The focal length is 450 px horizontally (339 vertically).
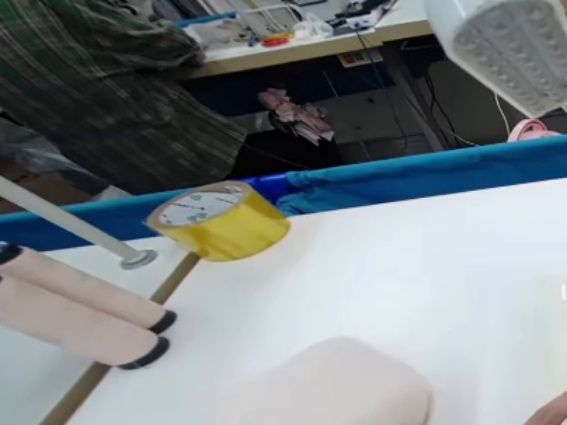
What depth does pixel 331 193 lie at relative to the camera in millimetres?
710

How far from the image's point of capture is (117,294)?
50.0 cm

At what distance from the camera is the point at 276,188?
2.347 feet

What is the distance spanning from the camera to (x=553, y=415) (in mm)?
170

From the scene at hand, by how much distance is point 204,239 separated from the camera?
0.574 meters
